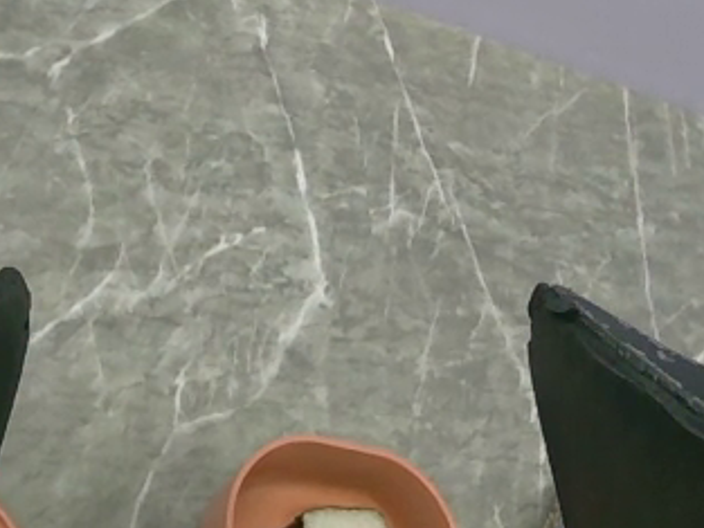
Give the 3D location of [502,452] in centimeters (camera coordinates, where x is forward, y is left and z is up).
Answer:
(46.4, -7.7, -9.6)

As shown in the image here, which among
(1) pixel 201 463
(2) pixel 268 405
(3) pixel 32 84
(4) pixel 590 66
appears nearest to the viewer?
(1) pixel 201 463

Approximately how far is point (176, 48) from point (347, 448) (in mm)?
263

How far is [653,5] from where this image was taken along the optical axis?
671 mm

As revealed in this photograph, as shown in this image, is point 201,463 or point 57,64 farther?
point 57,64

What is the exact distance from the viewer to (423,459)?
0.437m

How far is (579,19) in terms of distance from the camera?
2.208 feet

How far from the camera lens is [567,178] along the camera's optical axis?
2.051 feet

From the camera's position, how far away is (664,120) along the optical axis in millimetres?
737

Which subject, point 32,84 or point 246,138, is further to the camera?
point 246,138

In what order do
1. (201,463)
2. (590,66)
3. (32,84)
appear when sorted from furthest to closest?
(590,66)
(32,84)
(201,463)

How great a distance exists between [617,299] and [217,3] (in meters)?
0.319

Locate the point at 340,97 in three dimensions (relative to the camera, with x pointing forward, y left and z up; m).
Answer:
(0.552, 0.007, 0.105)

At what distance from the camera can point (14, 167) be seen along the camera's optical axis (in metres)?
0.409

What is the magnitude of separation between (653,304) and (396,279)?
20.2cm

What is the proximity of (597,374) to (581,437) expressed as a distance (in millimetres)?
12

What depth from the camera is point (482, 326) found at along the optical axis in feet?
1.658

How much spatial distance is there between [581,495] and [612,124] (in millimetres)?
610

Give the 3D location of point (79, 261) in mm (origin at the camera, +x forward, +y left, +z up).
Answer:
(401, 125, 1)

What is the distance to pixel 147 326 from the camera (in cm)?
40.0

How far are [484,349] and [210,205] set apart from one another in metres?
0.171

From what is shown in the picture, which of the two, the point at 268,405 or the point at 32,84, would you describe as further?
the point at 32,84

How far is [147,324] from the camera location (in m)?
0.401
